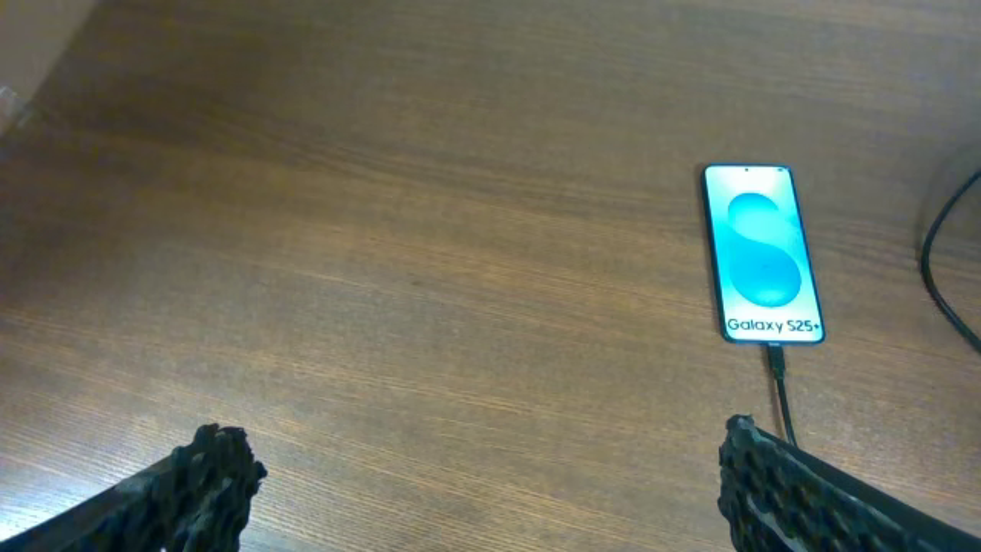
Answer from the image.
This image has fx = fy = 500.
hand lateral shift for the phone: Right 0.217 m.
